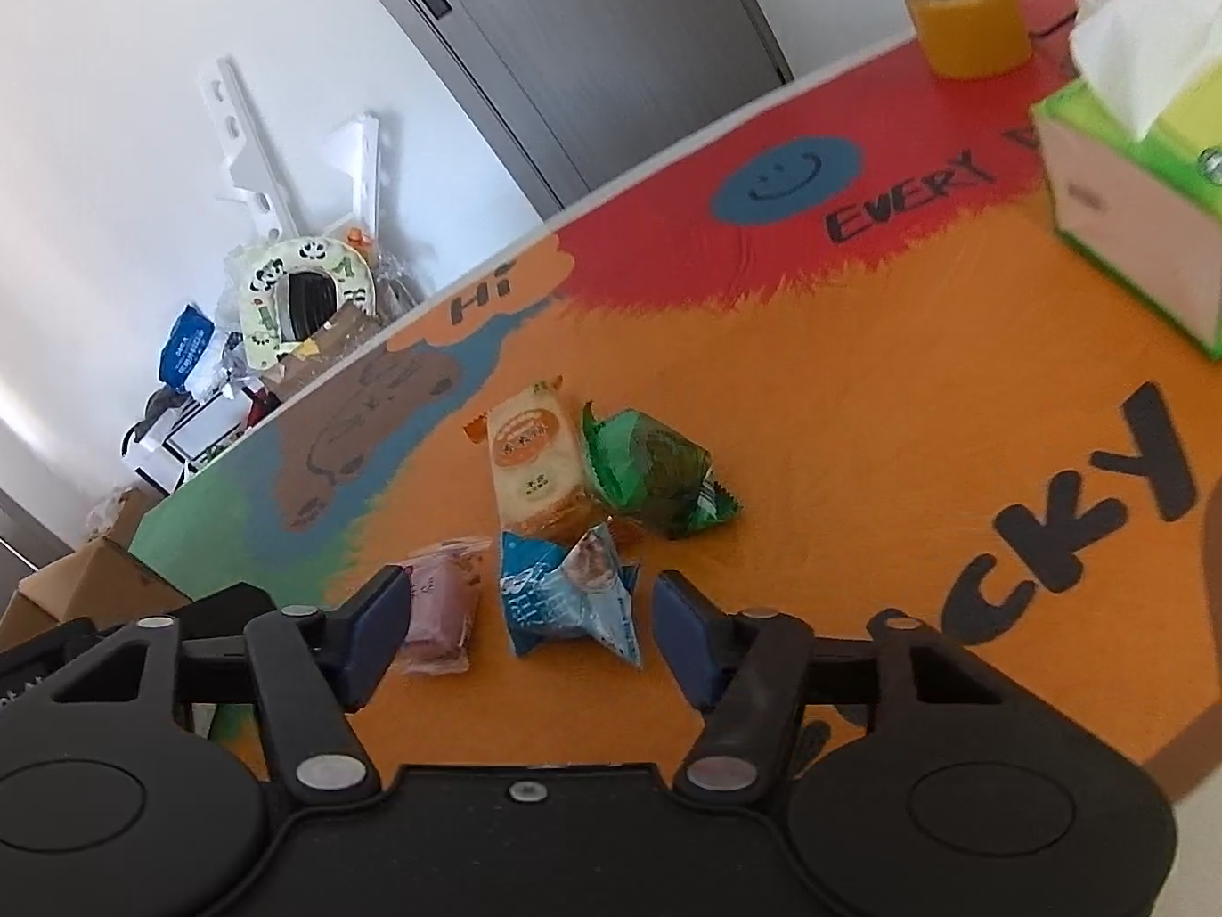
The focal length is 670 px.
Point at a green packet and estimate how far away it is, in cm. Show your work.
Pixel: (650, 475)
Endpoints: (583, 440), (735, 516)
Span in the image = sqrt((735 - 583)^2 + (516 - 440)^2) = 170 px
Real span ≈ 5.5 cm
Depth = focal length * real span / span in the image = 670 * 5.5 / 170 = 21.7 cm
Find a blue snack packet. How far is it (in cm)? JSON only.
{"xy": [556, 592], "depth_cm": 19.3}
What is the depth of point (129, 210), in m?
1.69
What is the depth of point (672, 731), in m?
0.17
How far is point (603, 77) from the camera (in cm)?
161.8
